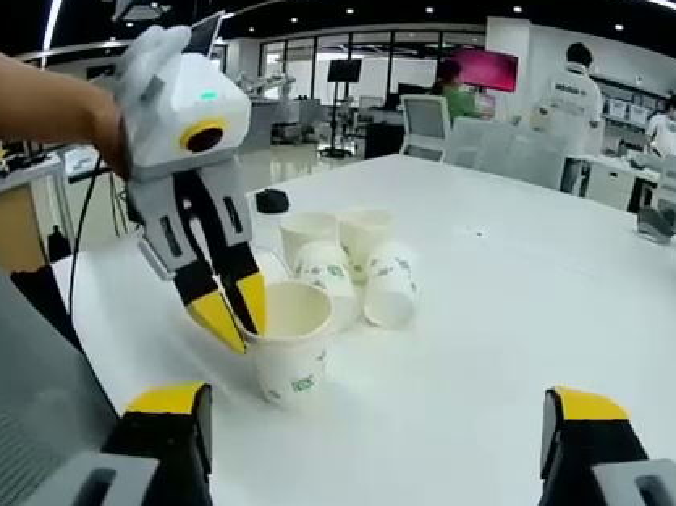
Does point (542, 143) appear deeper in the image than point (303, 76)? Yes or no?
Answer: No
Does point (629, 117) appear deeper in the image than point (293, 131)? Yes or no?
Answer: No
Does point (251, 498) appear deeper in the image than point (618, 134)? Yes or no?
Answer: No
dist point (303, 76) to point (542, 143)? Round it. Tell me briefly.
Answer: Somewhere around 5.0 m.
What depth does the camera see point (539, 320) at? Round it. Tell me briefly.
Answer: Approximately 0.4 m.
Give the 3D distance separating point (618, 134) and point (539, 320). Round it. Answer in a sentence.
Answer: That's roughly 4.9 m.
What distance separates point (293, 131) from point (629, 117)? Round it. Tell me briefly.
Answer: Close to 5.1 m.
